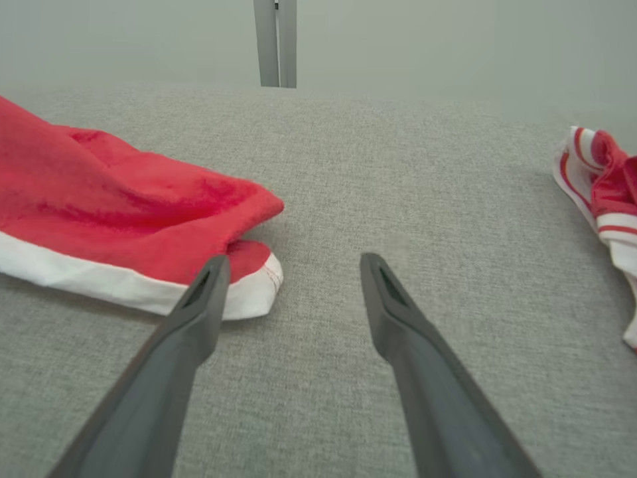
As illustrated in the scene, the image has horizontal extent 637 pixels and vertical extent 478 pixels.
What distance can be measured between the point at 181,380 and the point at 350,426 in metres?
0.075

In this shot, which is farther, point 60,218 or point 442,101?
point 442,101

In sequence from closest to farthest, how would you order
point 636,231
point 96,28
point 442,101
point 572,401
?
point 572,401, point 636,231, point 442,101, point 96,28

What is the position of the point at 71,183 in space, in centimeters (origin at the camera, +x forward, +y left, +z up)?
(13.8, 11.4, 2.6)

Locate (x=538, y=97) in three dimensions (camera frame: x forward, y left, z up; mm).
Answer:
(625, -397, 256)

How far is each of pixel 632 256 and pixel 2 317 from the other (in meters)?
0.299

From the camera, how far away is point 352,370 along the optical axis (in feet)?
0.434

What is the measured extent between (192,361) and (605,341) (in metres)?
0.168

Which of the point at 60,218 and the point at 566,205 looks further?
the point at 566,205

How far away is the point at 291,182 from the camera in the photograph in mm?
208

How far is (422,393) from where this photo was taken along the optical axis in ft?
0.225

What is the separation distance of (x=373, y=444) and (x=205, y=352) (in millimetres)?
72

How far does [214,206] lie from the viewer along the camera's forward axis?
14.5 centimetres

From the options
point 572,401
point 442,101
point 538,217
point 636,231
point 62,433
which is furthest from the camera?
point 442,101

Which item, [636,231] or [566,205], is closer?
[636,231]

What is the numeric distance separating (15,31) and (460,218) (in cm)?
94.5

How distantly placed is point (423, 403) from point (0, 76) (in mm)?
1075

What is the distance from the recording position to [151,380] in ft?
0.202

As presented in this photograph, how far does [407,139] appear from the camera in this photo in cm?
25.8

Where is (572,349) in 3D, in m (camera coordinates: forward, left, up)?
(0.145, -0.105, -0.046)

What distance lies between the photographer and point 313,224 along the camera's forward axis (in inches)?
7.20

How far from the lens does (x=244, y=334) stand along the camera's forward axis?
0.138 metres

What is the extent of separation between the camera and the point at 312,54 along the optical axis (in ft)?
1.980
